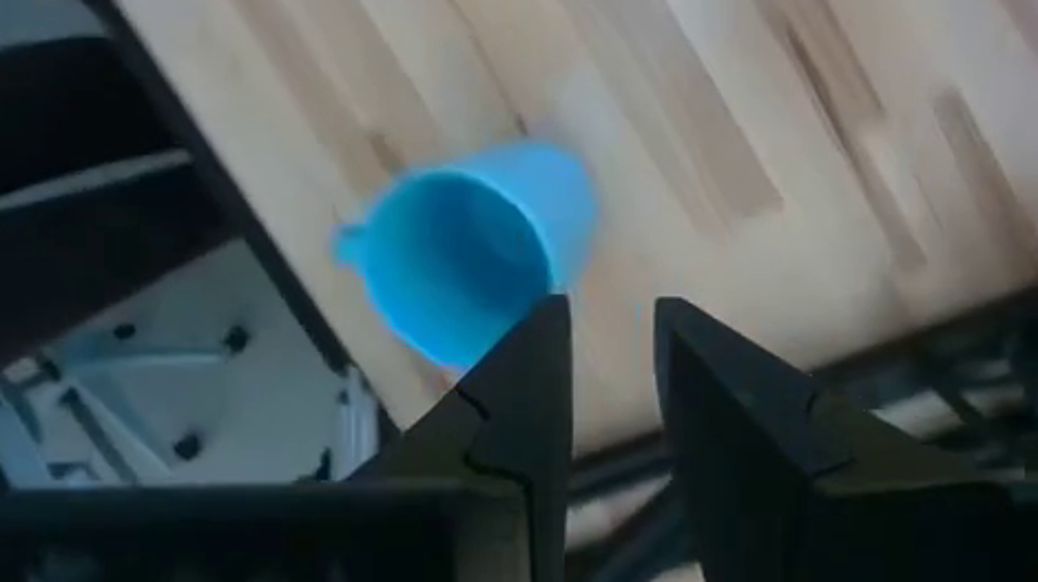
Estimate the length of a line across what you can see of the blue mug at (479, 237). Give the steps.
True size ≈ 12.2 cm
Edge pixels: (379, 315), (581, 160)
Size in the image = √((581 - 379)² + (315 - 160)²) = 255 px
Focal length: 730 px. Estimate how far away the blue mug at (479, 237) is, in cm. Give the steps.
Distance from the camera = focal length · true size / size in the image = 730 · 12.2 / 255 = 34.9 cm
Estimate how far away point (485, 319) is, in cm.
34.0
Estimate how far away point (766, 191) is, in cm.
34.1
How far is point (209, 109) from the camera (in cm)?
42.2
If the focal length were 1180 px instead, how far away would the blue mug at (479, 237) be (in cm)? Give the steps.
Distance from the camera = focal length · true size / size in the image = 1180 · 12.2 / 255 = 56.5 cm
